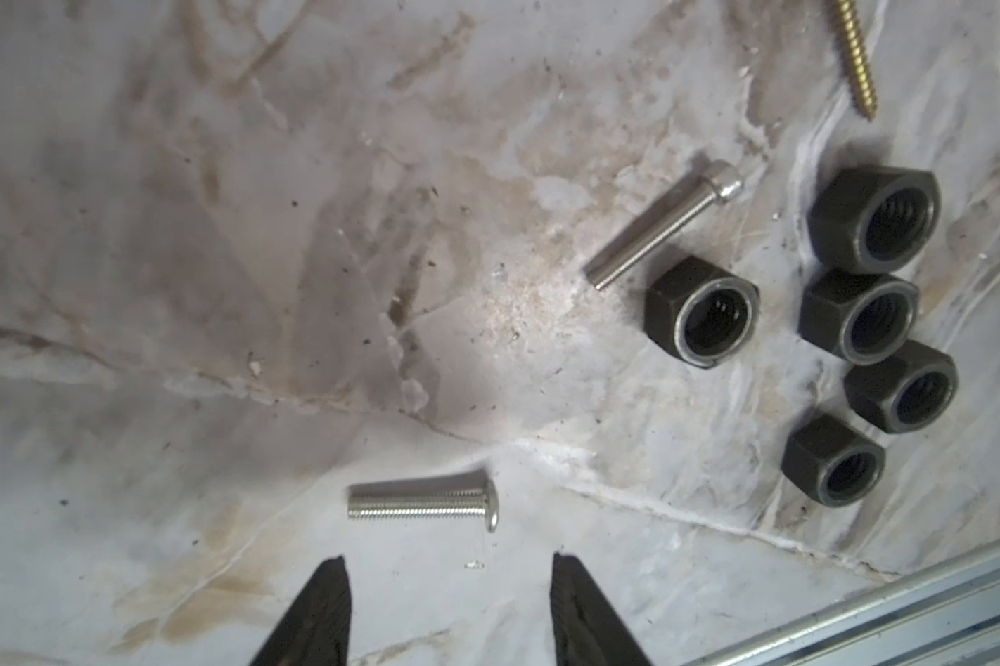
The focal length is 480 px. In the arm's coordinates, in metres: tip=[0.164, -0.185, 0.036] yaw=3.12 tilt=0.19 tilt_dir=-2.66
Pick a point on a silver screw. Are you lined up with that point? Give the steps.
Silver screw: at (420, 502)
Where the gripper would land: (429, 481)
Error right in the picture ~ -0.003 m
Error up in the picture ~ -0.003 m
Picture right, in the arm's axes = (cos(yaw), sin(yaw)) = (cos(3.12), sin(3.12)) = (-1.000, 0.022)
Picture up, in the arm's axes = (-sin(yaw), cos(yaw)) = (-0.022, -1.000)
Move = error right * picture right + error up * picture up = -0.003 * (-1.000, 0.022) + (-0.003) * (-0.022, -1.000) = (0.003, 0.003) m
New position = tip + move = (0.164, -0.185) + (0.003, 0.003) = (0.167, -0.182) m
Length of the move = sqrt(0.003**2 + 0.003**2) = 0.004 m
Lined up (within 0.02 m)? 0.004 < 0.02, so yes
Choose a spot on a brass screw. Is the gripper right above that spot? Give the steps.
Brass screw: at (844, 15)
Where the gripper would land: (429, 481)
Error right in the picture ~ 0.083 m
Error up in the picture ~ 0.100 m
Picture right, in the arm's axes = (cos(yaw), sin(yaw)) = (cos(3.12), sin(3.12)) = (-1.000, 0.022)
Picture up, in the arm's axes = (-sin(yaw), cos(yaw)) = (-0.022, -1.000)
Move = error right * picture right + error up * picture up = 0.083 * (-1.000, 0.022) + 0.100 * (-0.022, -1.000) = (-0.085, -0.098) m
New position = tip + move = (0.164, -0.185) + (-0.085, -0.098) = (0.079, -0.283) m
Length of the move = sqrt((-0.085)**2 + (-0.098)**2) = 0.130 m
Lined up (within 0.02 m)? 0.130 >= 0.02, so no
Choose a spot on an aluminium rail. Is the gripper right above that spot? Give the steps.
Aluminium rail: at (884, 605)
Where the gripper would land: (429, 481)
Error right in the picture ~ 0.168 m
Error up in the picture ~ -0.073 m
Picture right, in the arm's axes = (cos(yaw), sin(yaw)) = (cos(3.12), sin(3.12)) = (-1.000, 0.022)
Picture up, in the arm's axes = (-sin(yaw), cos(yaw)) = (-0.022, -1.000)
Move = error right * picture right + error up * picture up = 0.168 * (-1.000, 0.022) + (-0.073) * (-0.022, -1.000) = (-0.166, 0.077) m
New position = tip + move = (0.164, -0.185) + (-0.166, 0.077) = (-0.002, -0.108) m
Length of the move = sqrt((-0.166)**2 + 0.077**2) = 0.183 m
Lined up (within 0.02 m)? 0.183 >= 0.02, so no
